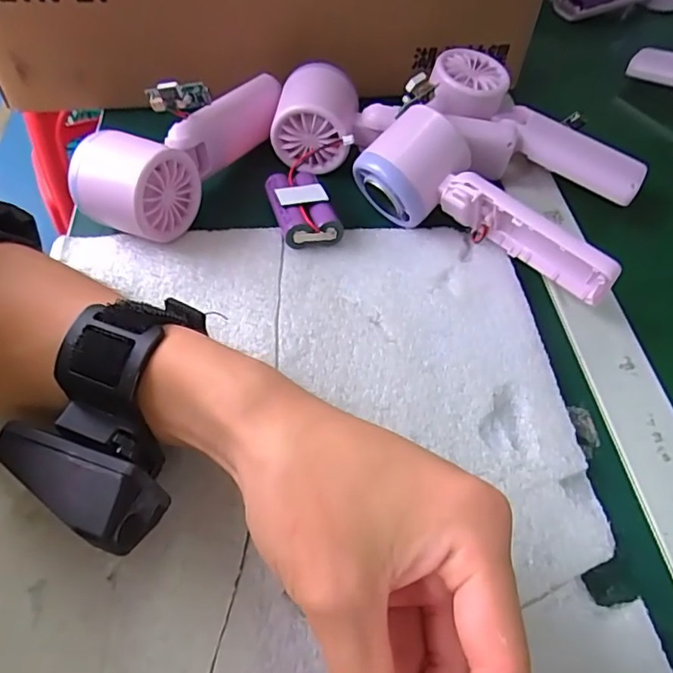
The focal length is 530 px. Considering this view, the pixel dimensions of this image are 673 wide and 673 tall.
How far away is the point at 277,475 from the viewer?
16.2 centimetres

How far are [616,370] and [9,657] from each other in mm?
315

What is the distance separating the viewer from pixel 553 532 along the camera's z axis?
23.2 centimetres

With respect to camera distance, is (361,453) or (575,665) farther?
(575,665)

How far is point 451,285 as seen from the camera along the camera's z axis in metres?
0.314

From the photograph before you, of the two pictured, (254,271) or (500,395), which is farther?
(254,271)

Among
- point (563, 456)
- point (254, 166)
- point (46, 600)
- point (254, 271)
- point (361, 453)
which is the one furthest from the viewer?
point (254, 166)

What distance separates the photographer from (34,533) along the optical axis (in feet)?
0.741

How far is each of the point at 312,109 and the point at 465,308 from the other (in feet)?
0.540

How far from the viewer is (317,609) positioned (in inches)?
5.85

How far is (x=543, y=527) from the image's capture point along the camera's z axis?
23.3 centimetres

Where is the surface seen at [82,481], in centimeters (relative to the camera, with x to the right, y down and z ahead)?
(-9.3, 5.3, 19.5)

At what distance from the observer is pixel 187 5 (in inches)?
17.40

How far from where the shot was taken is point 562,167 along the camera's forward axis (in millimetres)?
366

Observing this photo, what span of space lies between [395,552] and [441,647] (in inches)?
1.92

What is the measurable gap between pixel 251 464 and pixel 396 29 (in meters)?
0.369

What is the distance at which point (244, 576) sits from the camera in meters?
0.219

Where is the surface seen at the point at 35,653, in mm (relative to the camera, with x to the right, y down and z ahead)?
(-112, 118, 198)

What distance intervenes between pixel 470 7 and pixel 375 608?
39.1 cm

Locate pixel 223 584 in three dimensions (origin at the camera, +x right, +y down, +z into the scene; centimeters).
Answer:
(-4.6, 10.1, 21.7)

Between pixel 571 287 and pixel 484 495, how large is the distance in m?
0.199

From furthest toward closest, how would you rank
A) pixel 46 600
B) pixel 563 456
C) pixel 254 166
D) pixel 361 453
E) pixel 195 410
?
pixel 254 166
pixel 563 456
pixel 46 600
pixel 195 410
pixel 361 453
